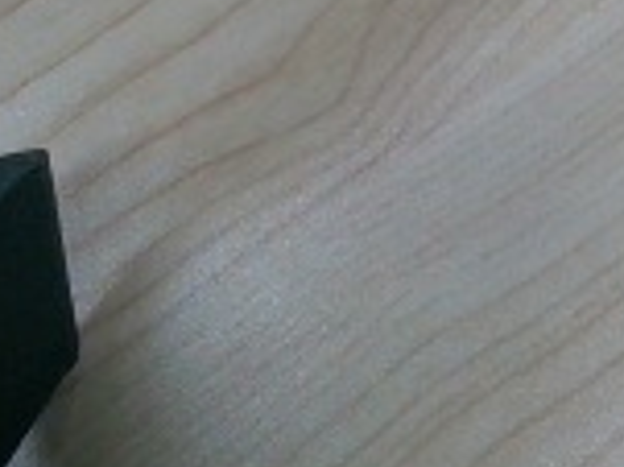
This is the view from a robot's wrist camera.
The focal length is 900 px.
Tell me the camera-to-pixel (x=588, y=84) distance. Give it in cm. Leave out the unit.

11

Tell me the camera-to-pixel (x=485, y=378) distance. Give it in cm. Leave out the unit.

10

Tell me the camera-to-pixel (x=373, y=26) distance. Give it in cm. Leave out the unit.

11

